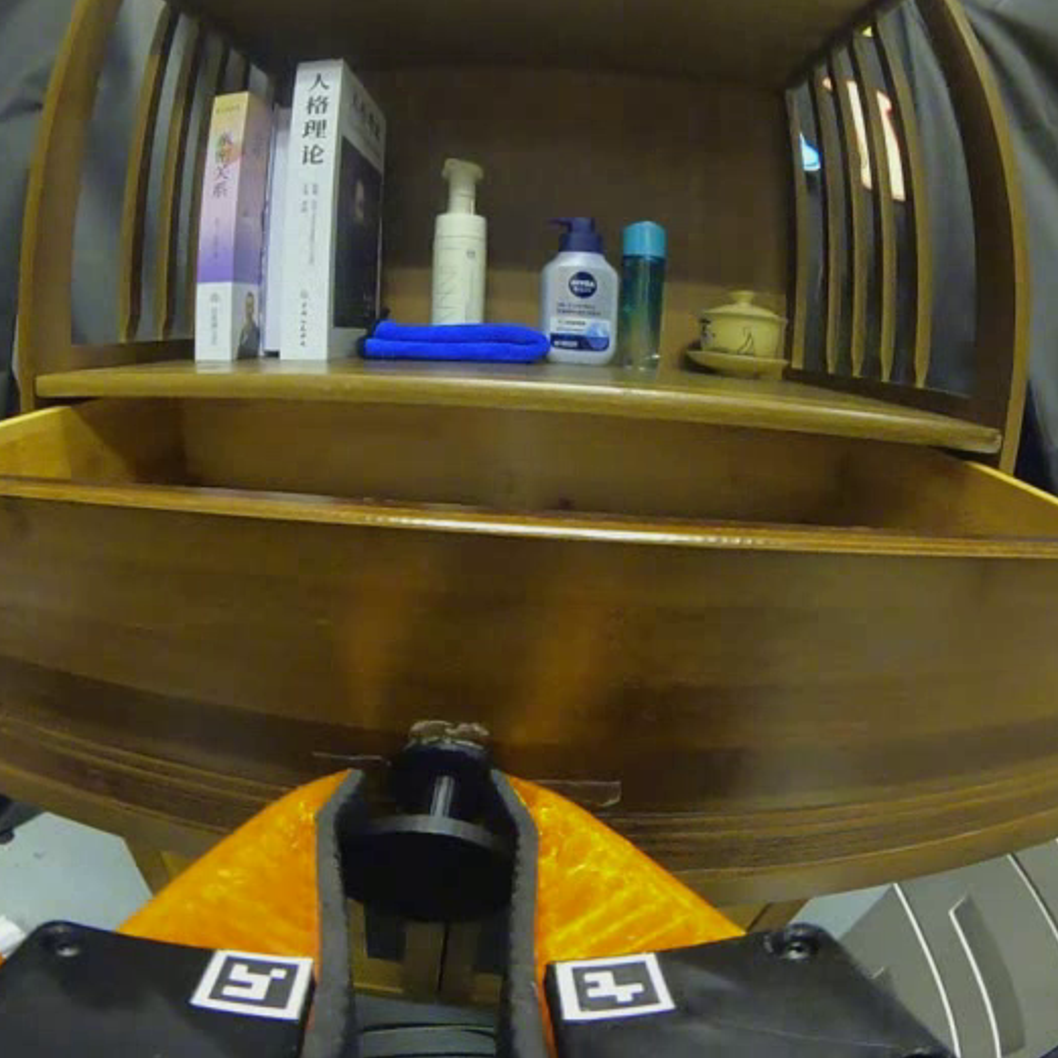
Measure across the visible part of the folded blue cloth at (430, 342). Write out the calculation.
Real size ≈ 13.8 cm
Edges: (360, 341), (549, 345)
Size in the image = √((549 − 360)² + (345 − 341)²) = 189 px
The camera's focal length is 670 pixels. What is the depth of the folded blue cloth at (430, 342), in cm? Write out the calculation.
Depth = focal length × real size ÷ size in the image = 670 × 13.8 ÷ 189 = 48.9 cm
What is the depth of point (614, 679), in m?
0.14
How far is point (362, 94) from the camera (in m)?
0.42
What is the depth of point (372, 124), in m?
0.47
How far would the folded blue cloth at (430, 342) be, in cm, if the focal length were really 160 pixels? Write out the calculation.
Depth = focal length × real size ÷ size in the image = 160 × 13.8 ÷ 189 = 11.7 cm
